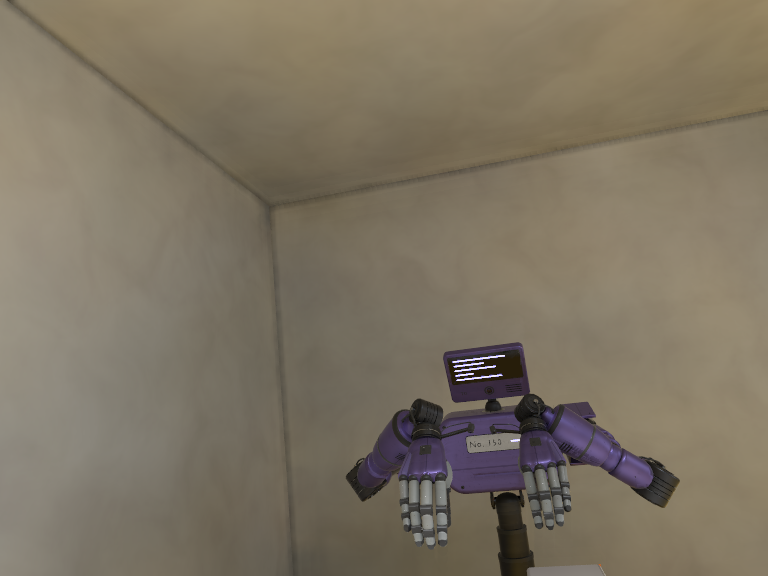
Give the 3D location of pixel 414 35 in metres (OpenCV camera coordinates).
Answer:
(0.137, -1.134, 2.341)

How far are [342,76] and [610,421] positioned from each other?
2580mm

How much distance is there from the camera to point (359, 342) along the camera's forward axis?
3.712 meters

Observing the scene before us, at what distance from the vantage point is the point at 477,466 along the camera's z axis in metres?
2.212

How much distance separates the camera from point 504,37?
2421mm

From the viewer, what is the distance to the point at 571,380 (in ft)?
11.024

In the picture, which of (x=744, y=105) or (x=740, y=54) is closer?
(x=740, y=54)

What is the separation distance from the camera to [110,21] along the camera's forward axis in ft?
6.782

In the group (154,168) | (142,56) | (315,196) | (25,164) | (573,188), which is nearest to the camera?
(25,164)

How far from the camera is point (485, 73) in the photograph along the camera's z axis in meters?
2.680

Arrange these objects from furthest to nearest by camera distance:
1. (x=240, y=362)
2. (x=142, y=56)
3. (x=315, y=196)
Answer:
(x=315, y=196) > (x=240, y=362) > (x=142, y=56)

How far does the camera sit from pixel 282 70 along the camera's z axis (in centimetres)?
247.9

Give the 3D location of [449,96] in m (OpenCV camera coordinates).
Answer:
(0.358, -1.047, 2.850)

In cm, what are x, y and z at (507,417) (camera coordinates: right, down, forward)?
(52.2, 54.7, 220.3)

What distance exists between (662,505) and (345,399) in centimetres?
230.2

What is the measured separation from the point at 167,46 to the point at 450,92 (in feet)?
4.630

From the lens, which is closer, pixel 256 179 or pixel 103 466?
pixel 103 466

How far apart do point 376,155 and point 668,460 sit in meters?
2.627

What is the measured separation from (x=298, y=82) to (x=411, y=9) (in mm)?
687

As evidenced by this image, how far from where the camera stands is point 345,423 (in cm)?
362.6

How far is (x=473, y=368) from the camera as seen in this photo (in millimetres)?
2222

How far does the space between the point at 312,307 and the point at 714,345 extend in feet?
8.694

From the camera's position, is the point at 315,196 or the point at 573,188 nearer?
the point at 573,188
